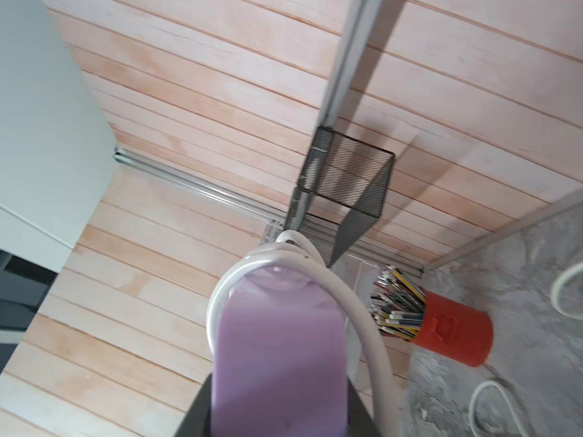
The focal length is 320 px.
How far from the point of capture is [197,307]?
837mm

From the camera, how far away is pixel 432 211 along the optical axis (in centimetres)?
67.2

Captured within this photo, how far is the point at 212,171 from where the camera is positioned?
2.814 feet

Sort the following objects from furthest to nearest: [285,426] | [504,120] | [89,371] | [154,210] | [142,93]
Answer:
[154,210] → [89,371] → [142,93] → [504,120] → [285,426]

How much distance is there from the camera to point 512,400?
47.4cm

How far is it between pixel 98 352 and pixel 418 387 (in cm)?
76.1

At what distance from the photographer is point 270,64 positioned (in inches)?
19.52

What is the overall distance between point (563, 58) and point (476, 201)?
0.877 ft

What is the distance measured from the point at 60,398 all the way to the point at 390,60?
961mm

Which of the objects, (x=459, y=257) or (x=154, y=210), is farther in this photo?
(x=154, y=210)

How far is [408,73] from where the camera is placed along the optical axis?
1.451ft

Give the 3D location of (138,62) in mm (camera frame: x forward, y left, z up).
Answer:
(596, 295, 280)

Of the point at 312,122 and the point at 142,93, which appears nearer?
the point at 312,122

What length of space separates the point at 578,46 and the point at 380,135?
0.255 m

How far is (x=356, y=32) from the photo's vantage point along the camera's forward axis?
36.7 centimetres

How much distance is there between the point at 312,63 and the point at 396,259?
57.1 centimetres

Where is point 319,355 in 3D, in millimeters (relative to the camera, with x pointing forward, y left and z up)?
(78, -6, -31)

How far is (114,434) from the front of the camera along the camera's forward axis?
2.411 ft

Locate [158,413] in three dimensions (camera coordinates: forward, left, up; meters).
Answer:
(0.756, 0.315, -0.429)

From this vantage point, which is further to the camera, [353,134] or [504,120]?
[353,134]

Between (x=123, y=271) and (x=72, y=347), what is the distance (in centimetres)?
20.2

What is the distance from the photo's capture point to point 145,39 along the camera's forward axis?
54.1 cm

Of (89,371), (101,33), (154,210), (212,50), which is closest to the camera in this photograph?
(212,50)
